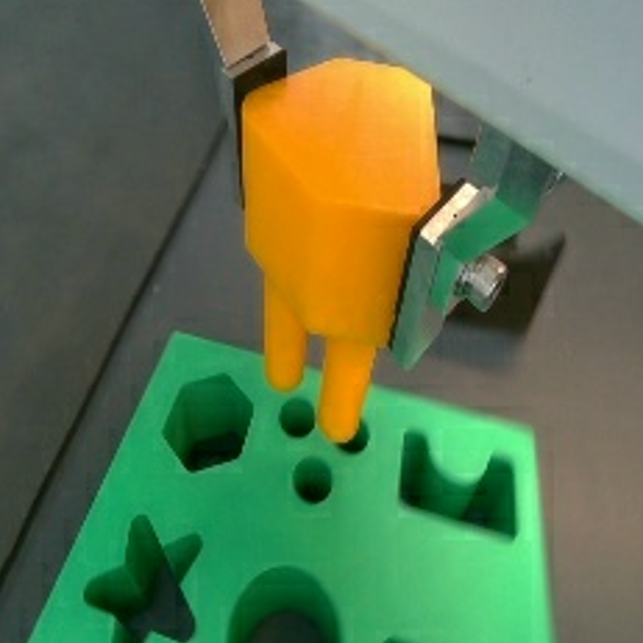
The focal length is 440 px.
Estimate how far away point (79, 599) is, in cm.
20.4
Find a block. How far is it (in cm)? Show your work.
Pixel: (413, 544)
Opposite edges: (90, 514), (538, 514)
Span in the image = 538 - 90 = 448 px
Actual span: about 23.4 cm
Depth = focal length * actual span / span in the image = 440 * 23.4 / 448 = 23.0 cm
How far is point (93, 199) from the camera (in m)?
0.357
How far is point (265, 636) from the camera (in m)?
0.236
